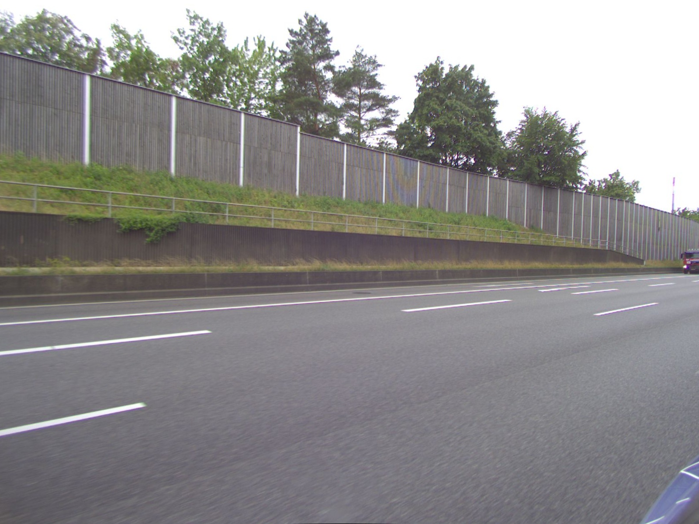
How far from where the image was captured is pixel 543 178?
46.7 meters

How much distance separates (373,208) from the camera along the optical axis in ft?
99.6

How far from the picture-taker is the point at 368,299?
16061 millimetres

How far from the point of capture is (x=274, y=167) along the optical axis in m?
27.0

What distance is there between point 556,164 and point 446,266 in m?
26.3

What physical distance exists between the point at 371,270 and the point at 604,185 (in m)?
51.7

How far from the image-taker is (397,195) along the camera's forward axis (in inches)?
1351

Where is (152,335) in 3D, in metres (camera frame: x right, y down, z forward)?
(-3.77, 1.36, 8.29)

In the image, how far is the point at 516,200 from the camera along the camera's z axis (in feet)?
148

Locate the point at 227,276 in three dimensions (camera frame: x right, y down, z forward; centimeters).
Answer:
(-508, 57, 1803)

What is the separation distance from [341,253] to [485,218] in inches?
764

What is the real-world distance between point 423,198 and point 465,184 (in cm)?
626

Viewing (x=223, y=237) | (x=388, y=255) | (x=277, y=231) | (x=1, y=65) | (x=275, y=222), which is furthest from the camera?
(x=388, y=255)

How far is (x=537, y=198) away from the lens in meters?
46.3

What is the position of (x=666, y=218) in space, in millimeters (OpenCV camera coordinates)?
(49364, -6505, 68042)

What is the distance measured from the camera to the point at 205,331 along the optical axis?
875cm

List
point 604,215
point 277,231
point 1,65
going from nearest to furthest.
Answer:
point 1,65 < point 277,231 < point 604,215

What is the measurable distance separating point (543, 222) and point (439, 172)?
1640 centimetres

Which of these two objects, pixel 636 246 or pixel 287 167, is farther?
pixel 636 246

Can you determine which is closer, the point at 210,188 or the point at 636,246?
the point at 210,188

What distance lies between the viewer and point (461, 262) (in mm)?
30309

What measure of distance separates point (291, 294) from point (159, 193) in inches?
303

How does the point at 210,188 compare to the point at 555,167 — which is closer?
the point at 210,188
